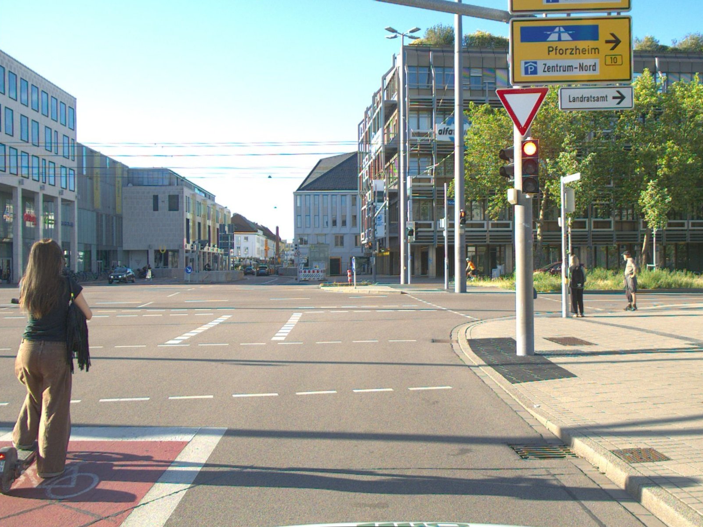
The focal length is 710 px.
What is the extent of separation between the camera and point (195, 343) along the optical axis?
1290cm

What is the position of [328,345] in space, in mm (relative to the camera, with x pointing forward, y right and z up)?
(12601, -403, -1390)

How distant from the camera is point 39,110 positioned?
7669cm

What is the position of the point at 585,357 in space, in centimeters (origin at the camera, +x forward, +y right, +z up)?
(1066, 354, -136)

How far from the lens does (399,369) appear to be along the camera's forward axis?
32.6 feet

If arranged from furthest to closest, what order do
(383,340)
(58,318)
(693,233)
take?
(693,233), (383,340), (58,318)

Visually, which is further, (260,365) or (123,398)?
(260,365)

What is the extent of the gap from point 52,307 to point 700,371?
7665 mm

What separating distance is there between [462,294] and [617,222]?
46605 mm

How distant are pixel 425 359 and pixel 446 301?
13859mm

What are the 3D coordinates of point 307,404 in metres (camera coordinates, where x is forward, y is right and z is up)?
(7.51, -0.47, -1.42)

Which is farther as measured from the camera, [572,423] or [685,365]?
[685,365]

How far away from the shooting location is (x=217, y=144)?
33.6 m

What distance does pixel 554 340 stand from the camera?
13091 mm

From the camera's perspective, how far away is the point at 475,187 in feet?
191

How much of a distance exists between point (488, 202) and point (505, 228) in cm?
286

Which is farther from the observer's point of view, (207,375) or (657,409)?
(207,375)

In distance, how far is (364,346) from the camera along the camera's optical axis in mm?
12541

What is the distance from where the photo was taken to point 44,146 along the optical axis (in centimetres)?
7780

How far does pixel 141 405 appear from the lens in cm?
750

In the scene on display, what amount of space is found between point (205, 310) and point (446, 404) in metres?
15.0

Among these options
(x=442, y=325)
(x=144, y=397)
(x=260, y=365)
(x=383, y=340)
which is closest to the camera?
(x=144, y=397)

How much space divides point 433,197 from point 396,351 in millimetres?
54766
